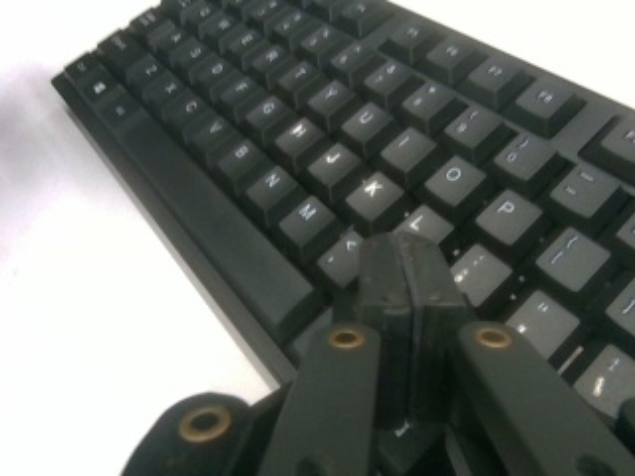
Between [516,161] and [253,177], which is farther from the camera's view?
[253,177]

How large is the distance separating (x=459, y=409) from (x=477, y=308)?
3.7cm

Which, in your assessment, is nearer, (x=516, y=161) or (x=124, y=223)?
(x=516, y=161)

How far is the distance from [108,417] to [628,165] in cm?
16.8

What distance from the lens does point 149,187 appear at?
0.164m

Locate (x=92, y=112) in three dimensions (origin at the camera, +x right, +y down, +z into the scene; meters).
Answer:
(-0.098, -0.055, 0.197)

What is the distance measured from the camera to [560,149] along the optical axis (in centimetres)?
12.0

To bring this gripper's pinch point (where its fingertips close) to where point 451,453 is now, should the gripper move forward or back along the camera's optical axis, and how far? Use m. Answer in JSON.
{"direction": "back", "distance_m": 0.038}

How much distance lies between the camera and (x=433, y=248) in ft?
0.310

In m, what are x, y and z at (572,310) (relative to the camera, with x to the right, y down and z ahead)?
(0.062, 0.018, 0.099)

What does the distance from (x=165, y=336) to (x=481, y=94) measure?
131 mm

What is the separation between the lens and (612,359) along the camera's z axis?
8.8 centimetres

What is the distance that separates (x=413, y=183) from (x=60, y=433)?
13.3 centimetres

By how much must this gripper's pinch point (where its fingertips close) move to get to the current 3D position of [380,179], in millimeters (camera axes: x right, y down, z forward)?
(0, -24, 18)

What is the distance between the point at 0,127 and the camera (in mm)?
236

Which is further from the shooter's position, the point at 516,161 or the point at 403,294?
the point at 516,161

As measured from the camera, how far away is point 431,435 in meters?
0.077

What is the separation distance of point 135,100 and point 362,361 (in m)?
0.174

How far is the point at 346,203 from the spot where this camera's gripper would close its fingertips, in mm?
27

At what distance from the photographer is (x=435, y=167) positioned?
0.129 metres

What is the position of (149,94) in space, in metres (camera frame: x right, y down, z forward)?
(-0.069, -0.060, 0.186)

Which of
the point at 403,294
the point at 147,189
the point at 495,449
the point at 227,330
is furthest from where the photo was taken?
the point at 147,189

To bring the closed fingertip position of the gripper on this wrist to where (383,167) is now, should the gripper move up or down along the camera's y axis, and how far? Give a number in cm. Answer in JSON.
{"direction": "up", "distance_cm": 2.9}

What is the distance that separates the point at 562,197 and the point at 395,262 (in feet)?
0.187

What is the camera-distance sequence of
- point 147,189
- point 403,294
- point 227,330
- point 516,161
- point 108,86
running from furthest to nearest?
point 108,86
point 147,189
point 227,330
point 516,161
point 403,294

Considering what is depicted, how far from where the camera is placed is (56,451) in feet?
0.451

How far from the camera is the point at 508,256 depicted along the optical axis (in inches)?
4.26
